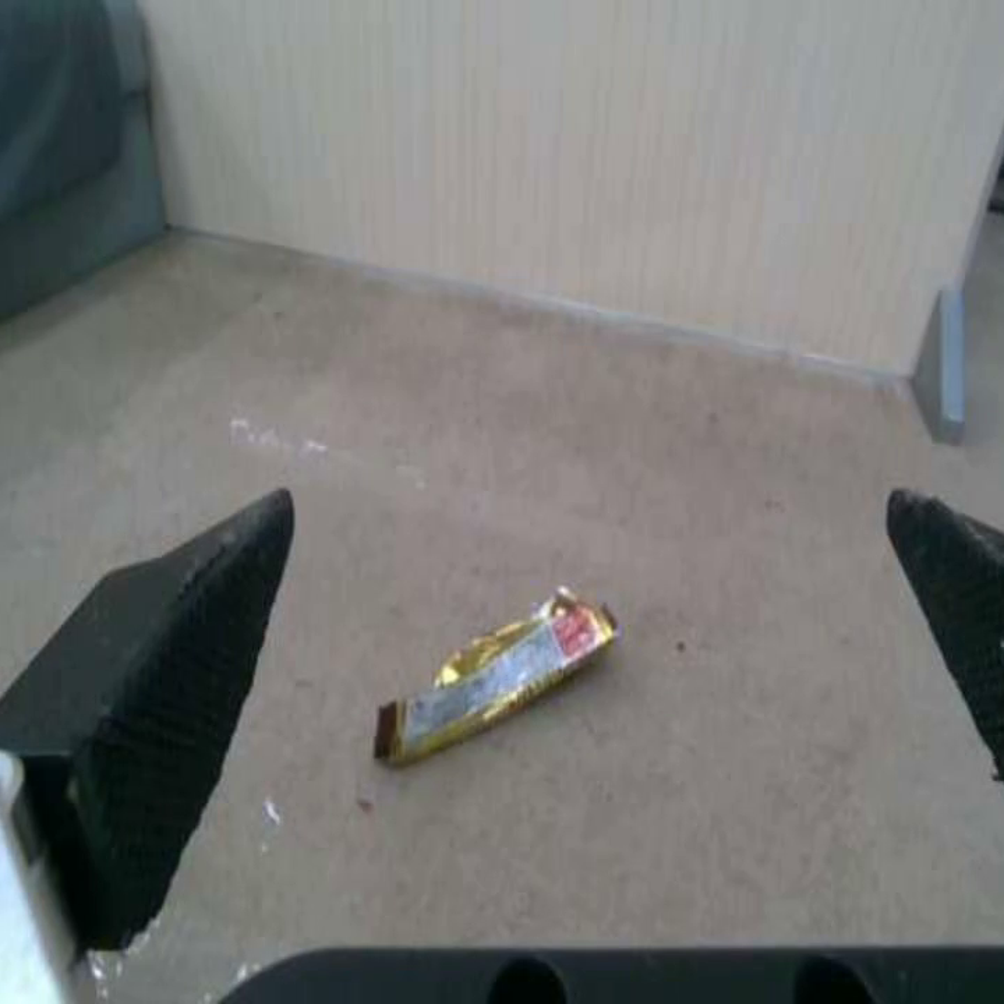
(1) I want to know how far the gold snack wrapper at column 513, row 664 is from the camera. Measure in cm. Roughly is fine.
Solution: 49cm
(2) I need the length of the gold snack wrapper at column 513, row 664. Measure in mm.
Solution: 191mm
